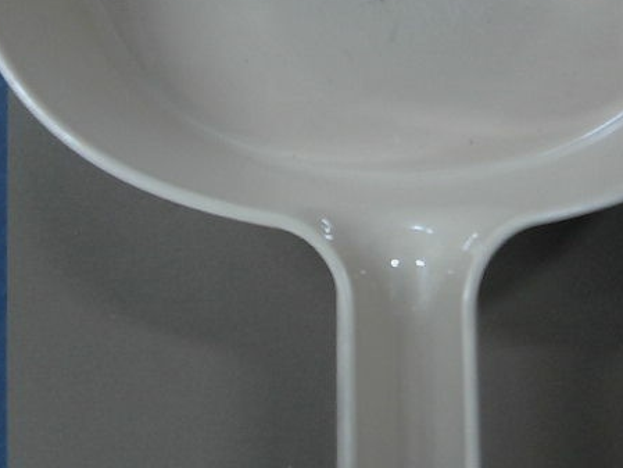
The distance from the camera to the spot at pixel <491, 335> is 211 millimetres.
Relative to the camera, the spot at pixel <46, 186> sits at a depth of 233 millimetres.
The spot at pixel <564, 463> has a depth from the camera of 211 millimetres.
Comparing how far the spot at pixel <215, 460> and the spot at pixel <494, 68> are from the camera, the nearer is the spot at pixel <494, 68>.
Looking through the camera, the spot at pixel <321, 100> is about 195 millimetres away.
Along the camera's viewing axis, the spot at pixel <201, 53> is 199 millimetres out.
